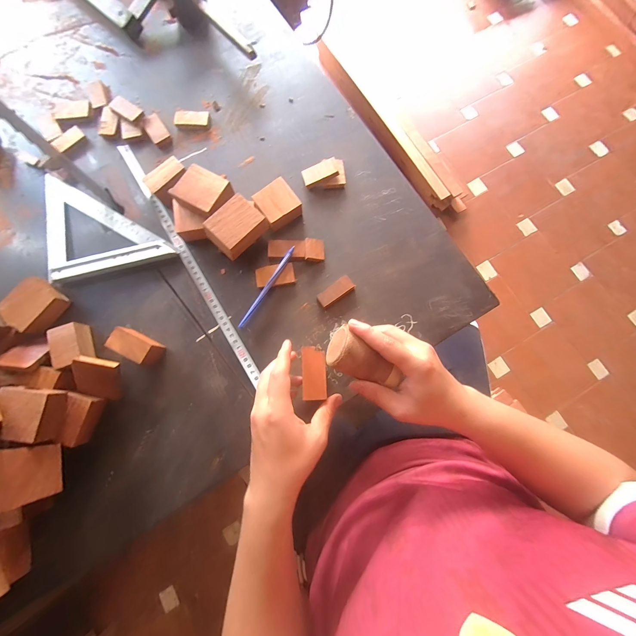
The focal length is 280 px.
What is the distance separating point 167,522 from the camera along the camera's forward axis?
3.445 ft

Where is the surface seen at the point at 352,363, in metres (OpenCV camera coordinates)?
(0.036, 0.048, 0.287)

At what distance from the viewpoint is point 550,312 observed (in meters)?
1.283

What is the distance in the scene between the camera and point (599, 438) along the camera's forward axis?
116.7 centimetres

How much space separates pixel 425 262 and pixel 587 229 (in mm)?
1481

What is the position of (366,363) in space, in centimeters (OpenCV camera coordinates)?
(5.1, 4.8, 29.0)

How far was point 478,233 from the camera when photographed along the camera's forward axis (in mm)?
1370

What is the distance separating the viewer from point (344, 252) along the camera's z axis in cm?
41.6

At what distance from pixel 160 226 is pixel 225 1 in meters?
0.461

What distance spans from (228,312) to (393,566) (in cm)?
34.7

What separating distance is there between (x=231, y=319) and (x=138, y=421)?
0.181 m

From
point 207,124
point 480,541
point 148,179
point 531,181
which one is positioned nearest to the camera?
point 480,541

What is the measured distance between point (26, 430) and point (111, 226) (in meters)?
0.286

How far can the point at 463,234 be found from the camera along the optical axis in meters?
1.367

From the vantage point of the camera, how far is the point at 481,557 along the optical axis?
25.3 cm

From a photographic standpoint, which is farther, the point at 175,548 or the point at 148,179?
the point at 175,548

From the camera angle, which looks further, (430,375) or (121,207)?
(121,207)

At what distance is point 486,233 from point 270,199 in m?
1.350

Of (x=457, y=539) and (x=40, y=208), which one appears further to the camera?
(x=40, y=208)

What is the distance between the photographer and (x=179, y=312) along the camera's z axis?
1.308 feet

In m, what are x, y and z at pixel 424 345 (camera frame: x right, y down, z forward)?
(0.117, 0.030, 0.302)

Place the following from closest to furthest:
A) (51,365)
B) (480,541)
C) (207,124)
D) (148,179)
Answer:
(480,541), (51,365), (148,179), (207,124)

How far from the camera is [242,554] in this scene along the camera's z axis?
28.3 centimetres
